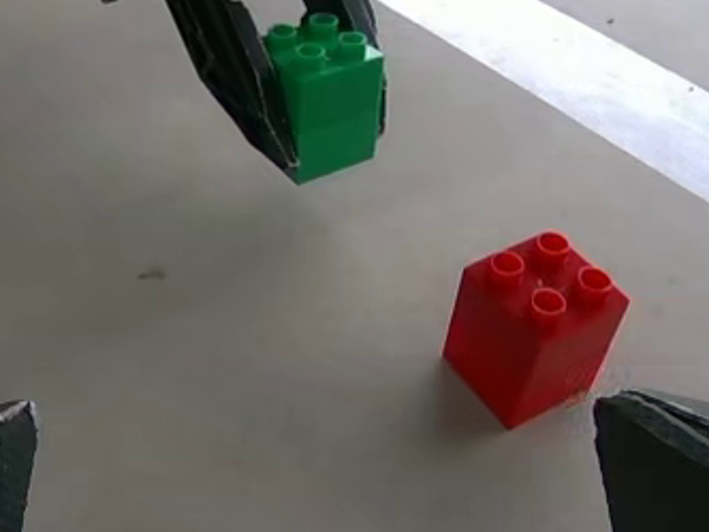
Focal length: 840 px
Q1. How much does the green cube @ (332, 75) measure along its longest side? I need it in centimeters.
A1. 4.8 centimeters

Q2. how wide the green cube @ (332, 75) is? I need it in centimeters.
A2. 3.1 centimeters

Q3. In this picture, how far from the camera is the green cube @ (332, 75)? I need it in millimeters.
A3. 248 millimeters

